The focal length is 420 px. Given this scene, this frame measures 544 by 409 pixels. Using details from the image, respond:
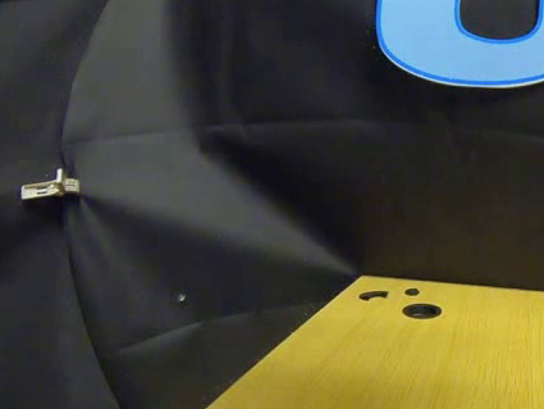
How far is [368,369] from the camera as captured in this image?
0.39m

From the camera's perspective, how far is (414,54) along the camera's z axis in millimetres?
497

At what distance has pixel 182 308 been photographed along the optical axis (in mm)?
667

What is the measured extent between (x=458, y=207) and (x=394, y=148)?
0.14 meters

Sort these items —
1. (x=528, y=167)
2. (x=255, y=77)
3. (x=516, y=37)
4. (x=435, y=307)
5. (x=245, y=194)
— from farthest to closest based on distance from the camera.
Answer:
(x=245, y=194)
(x=255, y=77)
(x=435, y=307)
(x=528, y=167)
(x=516, y=37)

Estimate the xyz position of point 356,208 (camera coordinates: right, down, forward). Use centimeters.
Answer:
(13.3, 0.7, 63.3)

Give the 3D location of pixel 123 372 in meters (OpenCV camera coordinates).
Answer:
(-0.289, 0.287, 0.631)

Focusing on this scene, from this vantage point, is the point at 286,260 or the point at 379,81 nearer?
the point at 379,81

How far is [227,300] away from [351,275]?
22.3cm

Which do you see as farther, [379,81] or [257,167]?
[257,167]

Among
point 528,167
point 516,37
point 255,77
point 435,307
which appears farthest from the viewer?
point 255,77

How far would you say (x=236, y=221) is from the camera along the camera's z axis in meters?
0.68

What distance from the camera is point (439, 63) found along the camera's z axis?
48.3cm

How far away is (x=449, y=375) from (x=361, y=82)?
0.45 m

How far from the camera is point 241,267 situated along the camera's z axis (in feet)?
2.24

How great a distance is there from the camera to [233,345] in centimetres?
67.1

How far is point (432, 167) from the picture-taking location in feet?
1.80

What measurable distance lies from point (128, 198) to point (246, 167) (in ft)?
0.67

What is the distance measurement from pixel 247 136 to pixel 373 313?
0.37 m

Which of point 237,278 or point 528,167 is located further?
point 237,278

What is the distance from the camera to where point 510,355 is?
35.9 cm

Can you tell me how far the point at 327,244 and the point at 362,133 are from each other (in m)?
0.22

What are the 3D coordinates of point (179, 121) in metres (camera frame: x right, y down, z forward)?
(-0.167, -0.160, 0.667)
